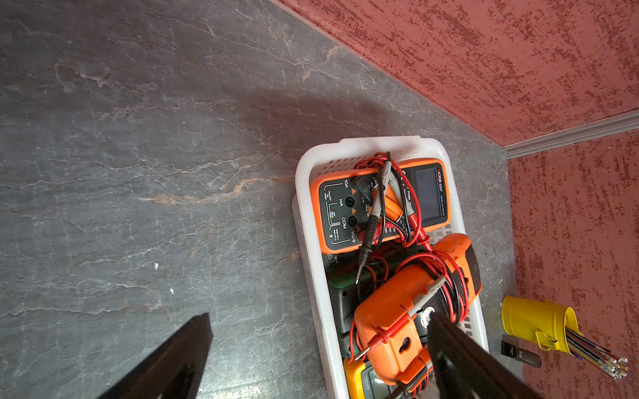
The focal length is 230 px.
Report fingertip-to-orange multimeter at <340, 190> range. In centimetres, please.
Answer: 14.2
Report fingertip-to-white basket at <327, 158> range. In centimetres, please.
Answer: 16.1
